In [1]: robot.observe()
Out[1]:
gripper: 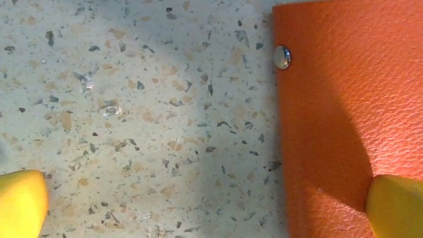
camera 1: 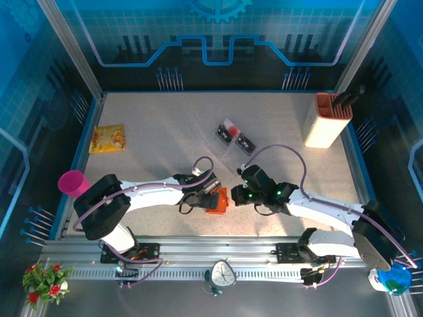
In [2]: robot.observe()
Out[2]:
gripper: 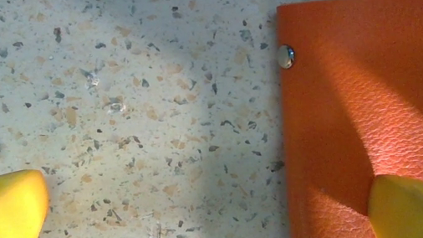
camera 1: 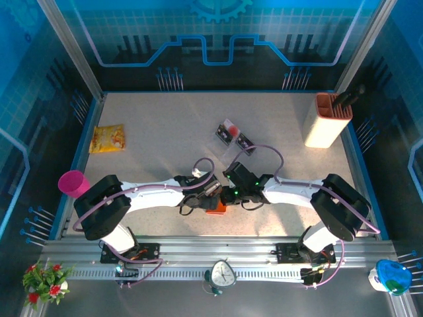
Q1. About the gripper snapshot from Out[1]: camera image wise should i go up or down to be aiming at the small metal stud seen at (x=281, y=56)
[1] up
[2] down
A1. [1]

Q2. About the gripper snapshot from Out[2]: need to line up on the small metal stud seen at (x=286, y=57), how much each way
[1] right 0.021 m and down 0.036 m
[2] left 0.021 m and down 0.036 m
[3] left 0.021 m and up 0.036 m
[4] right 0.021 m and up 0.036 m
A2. [4]

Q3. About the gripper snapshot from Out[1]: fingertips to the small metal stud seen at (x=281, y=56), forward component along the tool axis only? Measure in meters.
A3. 0.013 m

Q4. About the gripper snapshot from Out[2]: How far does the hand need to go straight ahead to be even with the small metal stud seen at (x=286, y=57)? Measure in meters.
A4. 0.014 m

